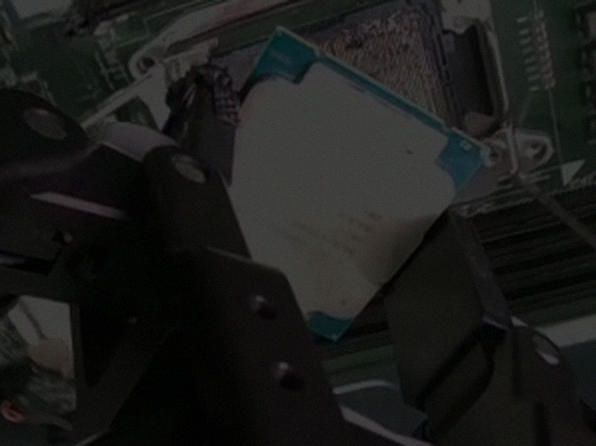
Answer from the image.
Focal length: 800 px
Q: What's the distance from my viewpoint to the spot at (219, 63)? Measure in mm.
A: 208 mm
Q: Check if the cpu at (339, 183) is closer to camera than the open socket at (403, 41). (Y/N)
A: Y
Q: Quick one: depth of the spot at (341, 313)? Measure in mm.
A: 167 mm
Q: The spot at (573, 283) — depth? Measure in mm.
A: 247 mm
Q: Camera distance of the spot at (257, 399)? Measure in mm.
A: 76 mm
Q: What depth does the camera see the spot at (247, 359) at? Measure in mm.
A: 80 mm
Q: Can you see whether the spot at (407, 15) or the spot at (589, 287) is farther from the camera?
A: the spot at (589, 287)
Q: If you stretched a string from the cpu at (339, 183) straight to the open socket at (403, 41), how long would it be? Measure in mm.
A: 71 mm
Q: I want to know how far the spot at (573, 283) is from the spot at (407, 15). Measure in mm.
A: 101 mm
